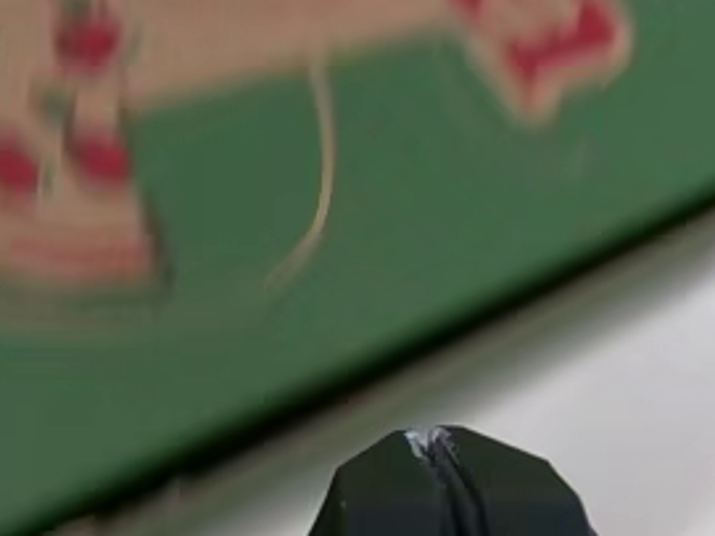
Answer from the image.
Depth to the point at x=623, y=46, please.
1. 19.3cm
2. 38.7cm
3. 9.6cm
1
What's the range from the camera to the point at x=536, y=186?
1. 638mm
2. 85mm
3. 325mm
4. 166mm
4
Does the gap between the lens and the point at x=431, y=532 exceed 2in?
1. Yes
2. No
1
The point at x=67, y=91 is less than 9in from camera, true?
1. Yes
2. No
1
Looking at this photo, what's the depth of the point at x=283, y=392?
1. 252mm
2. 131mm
2
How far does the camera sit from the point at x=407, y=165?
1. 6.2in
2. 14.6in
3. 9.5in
1
